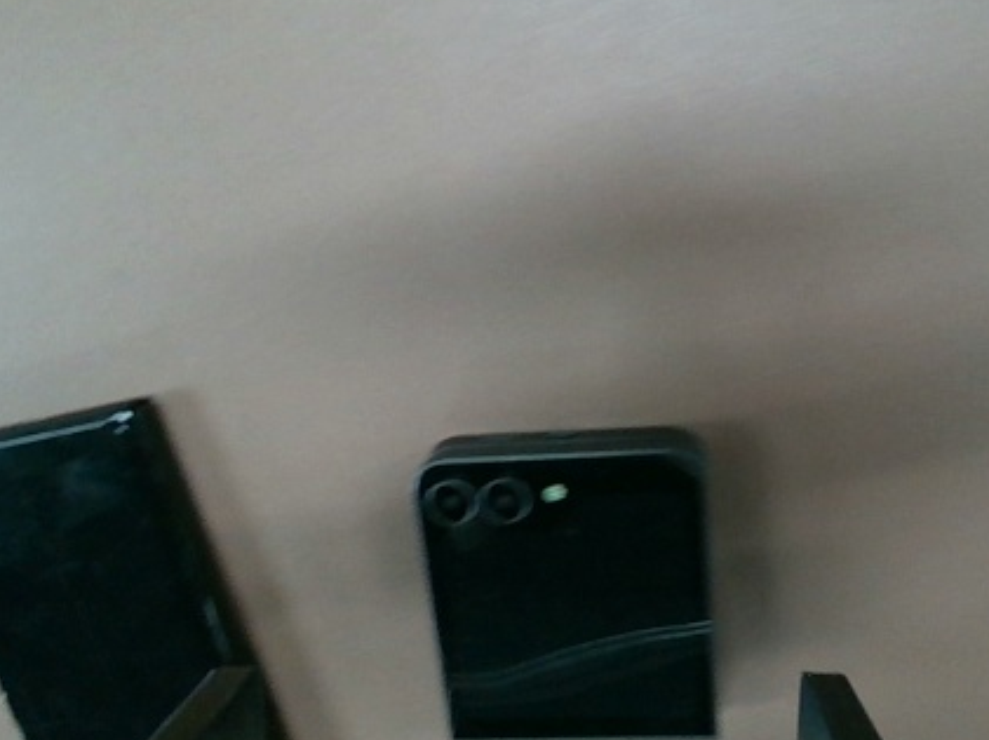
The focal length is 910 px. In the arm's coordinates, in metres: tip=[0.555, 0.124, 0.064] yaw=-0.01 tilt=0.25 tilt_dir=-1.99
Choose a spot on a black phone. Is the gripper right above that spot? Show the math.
Black phone: pixel (564, 536)
Where the gripper would land: (570, 530)
Offset right in the image ≈ -0.002 m
Offset up in the image ≈ -0.001 m
Image right, in the arm's axes = (cos(yaw), sin(yaw)) = (cos(-0.01), sin(-0.01)) = (1.000, -0.010)
Image up, in the arm's axes = (-sin(yaw), cos(yaw)) = (0.010, 1.000)
Move = offset right × image right + offset up × image up = -0.002 × (1.000, -0.010) + (-0.001) × (0.010, 1.000) = (-0.002, -0.001) m
New position = tip + move = (0.555, 0.124) + (-0.002, -0.001) = (0.553, 0.123) m
Length of the move = √((-0.002)² + (-0.001)²) = 0.002 m
Lined up (within 0.02 m)? 0.002 < 0.02, so yes
